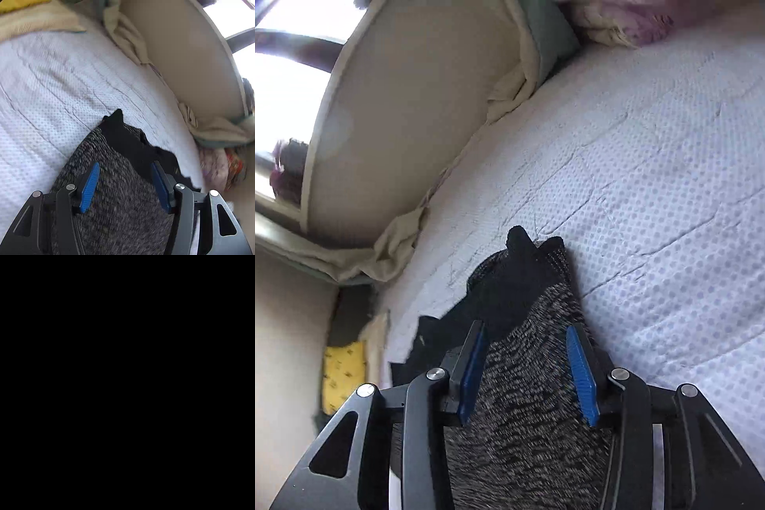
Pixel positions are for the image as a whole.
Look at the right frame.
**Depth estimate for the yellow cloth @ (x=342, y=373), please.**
70 cm

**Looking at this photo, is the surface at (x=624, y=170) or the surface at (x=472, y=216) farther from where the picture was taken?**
the surface at (x=472, y=216)

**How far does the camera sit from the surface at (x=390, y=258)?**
84 cm

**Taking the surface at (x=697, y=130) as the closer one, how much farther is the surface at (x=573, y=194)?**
9 cm

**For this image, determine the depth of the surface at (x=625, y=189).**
16 cm

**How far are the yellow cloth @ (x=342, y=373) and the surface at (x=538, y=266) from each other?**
98 cm

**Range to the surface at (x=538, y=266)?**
17 cm

